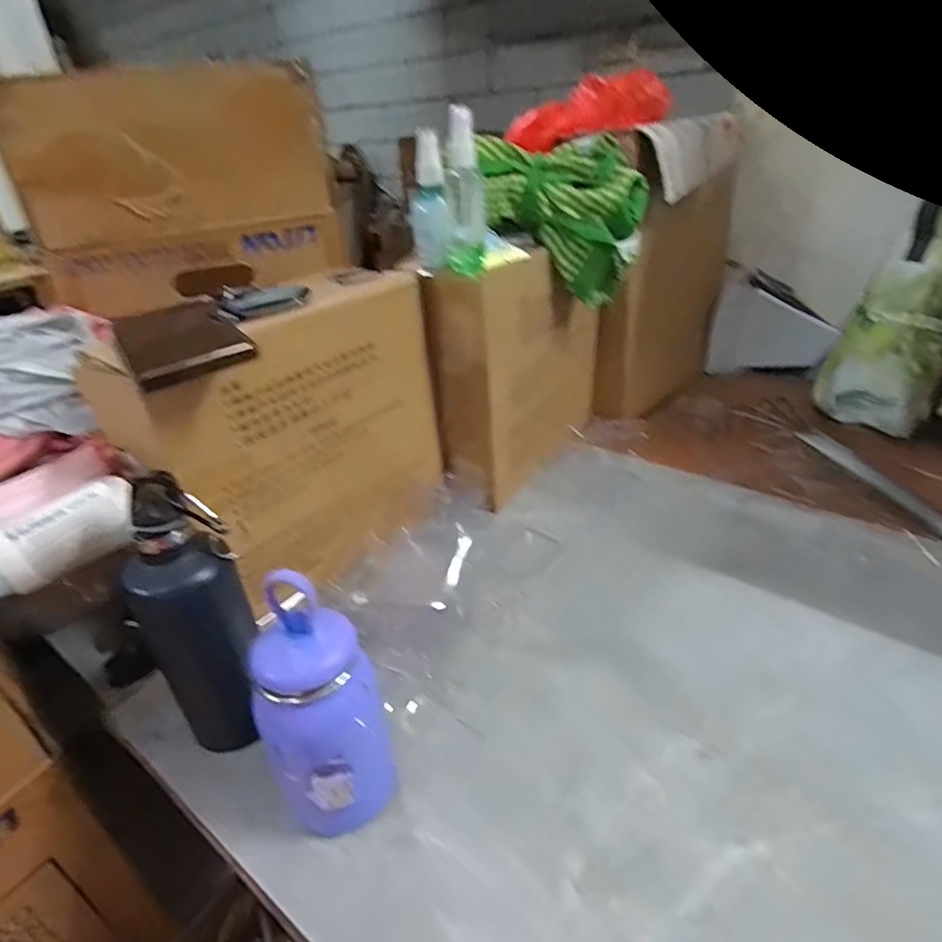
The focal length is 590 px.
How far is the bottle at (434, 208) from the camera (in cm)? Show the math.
Endpoints: (417, 130), (438, 270)
True size ~ 13.9 cm
Apparent size = sqrt((438 - 417)**2 + (270 - 130)**2) = 142 px
Distance from the camera = focal length * true size / apparent size = 590 * 13.9 / 142 = 57.8 cm
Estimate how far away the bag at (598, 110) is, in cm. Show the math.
Endpoints: (504, 133), (670, 91)
True size ~ 21.4 cm
Apparent size = sqrt((670 - 504)**2 + (133 - 91)**2) = 171 px
Distance from the camera = focal length * true size / apparent size = 590 * 21.4 / 171 = 73.8 cm
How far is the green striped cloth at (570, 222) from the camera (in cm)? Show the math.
Endpoints: (485, 201), (648, 201)
True size ~ 18.4 cm
Apparent size = 648 - 485 = 163 px
Distance from the camera = focal length * true size / apparent size = 590 * 18.4 / 163 = 66.6 cm
